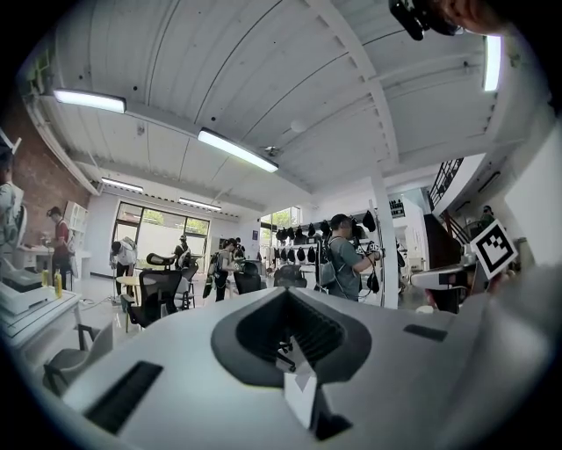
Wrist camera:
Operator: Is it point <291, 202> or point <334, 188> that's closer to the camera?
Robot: point <334, 188>
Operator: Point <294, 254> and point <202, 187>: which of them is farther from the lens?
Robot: point <202, 187>
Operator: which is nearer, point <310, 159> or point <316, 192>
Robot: point <310, 159>
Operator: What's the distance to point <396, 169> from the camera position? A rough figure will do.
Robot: 1.8 m
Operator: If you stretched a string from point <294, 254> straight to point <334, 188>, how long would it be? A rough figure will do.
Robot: 1.6 m
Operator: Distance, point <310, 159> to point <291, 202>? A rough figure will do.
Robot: 1.6 m
